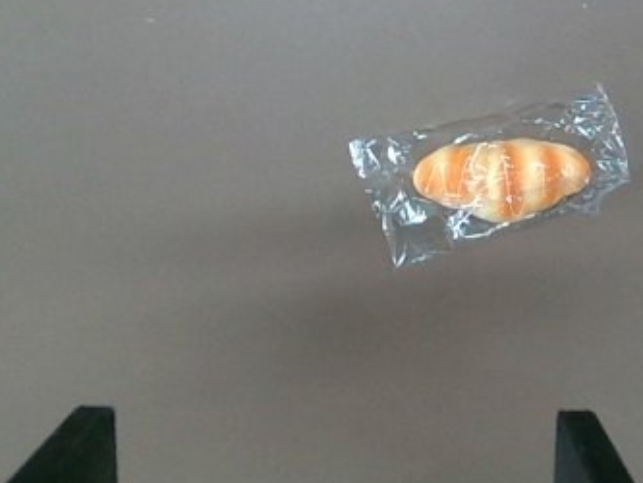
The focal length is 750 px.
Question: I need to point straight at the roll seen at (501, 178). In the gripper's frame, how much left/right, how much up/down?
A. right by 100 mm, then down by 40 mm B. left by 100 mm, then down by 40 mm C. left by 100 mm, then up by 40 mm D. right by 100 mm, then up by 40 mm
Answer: A

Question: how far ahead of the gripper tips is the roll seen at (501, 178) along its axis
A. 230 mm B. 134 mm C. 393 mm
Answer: C

